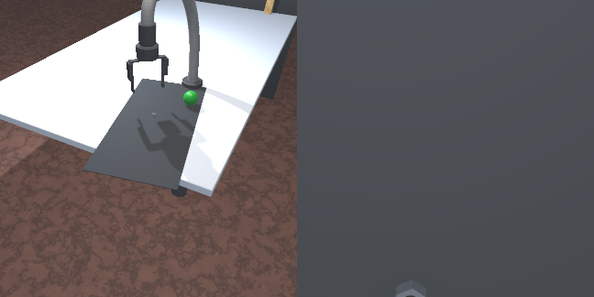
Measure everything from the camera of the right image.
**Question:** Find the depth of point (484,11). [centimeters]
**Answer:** Estimated at 18.3 centimeters.

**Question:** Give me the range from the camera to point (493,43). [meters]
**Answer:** Depth: 0.187 meters.

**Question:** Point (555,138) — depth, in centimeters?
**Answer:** 20.1 centimeters, roughly.

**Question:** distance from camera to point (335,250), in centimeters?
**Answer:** The depth is 21.0 centimeters.

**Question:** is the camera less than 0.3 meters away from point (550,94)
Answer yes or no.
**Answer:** yes

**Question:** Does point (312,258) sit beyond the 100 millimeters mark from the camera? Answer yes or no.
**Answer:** yes

